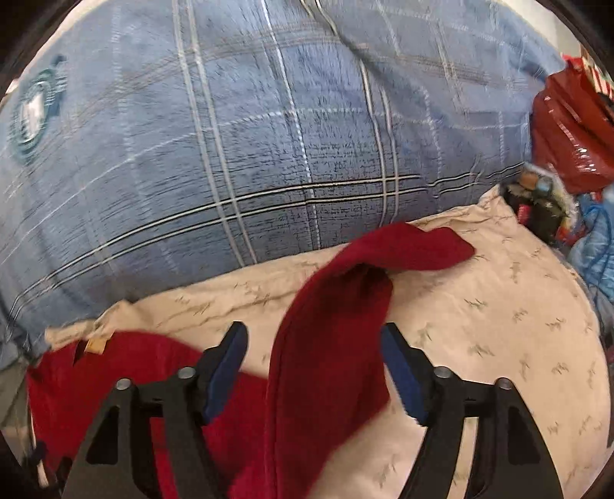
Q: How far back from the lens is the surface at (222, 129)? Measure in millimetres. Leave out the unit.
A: 173
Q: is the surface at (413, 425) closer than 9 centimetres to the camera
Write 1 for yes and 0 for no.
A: 0
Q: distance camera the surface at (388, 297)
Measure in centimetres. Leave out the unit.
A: 19.3
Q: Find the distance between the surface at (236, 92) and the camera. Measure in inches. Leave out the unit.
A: 6.3
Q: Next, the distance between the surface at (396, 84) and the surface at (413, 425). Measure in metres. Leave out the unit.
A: 0.289
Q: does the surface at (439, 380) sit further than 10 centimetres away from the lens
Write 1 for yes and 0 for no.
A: 0
